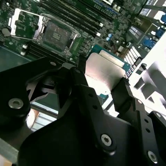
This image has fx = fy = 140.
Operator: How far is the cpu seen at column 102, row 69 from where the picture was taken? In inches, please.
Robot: 5.6
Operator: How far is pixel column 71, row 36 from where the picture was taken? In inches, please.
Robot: 13.2
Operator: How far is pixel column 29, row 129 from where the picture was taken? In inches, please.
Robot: 2.6
